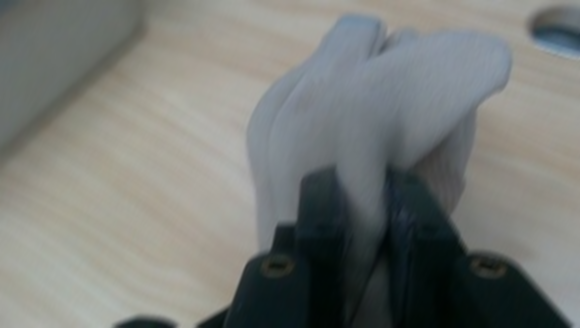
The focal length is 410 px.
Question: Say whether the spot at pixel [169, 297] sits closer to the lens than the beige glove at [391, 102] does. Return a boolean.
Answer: false

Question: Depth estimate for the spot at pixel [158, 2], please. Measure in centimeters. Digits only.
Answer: 36

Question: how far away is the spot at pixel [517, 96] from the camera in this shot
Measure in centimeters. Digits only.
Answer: 24

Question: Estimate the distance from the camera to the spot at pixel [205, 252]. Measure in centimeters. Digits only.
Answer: 22

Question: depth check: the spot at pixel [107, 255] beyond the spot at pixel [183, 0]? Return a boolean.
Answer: false

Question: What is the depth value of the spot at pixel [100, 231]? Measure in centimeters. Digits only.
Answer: 24

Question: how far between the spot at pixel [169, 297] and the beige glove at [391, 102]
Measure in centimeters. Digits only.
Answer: 16

